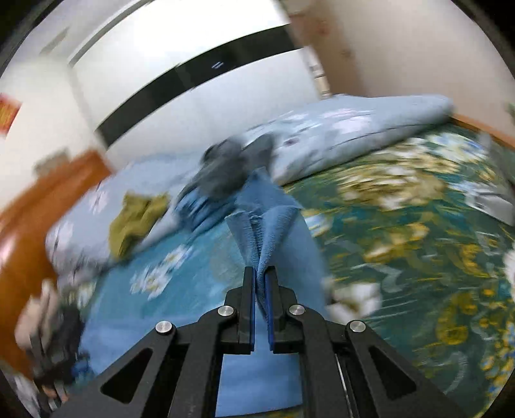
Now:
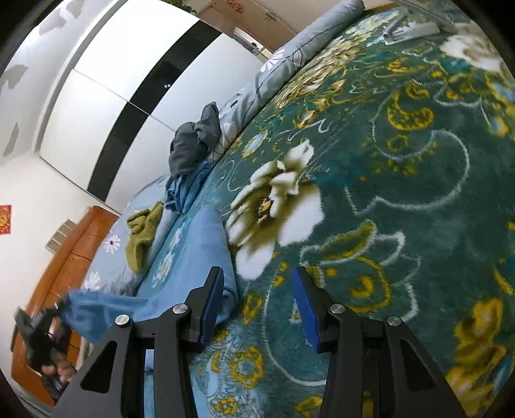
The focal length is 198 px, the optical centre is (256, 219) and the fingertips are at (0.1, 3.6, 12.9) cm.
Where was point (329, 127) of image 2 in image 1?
[402, 289]
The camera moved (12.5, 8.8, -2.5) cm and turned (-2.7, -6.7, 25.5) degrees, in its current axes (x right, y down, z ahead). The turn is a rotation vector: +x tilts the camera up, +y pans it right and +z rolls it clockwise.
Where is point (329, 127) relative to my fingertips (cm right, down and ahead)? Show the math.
In image 1: (402, 289)
Lens distortion: too large to triangulate
Estimated depth ≈ 18.1 cm
Right of the camera ≈ 7.7 cm
Down from the camera ≈ -9.7 cm
Offset = (right, down, depth) - fingertips = (7.7, -9.7, 18.1) - (0.1, 3.6, 12.9) = (7.6, -13.3, 5.2) cm
Between the fingers? no
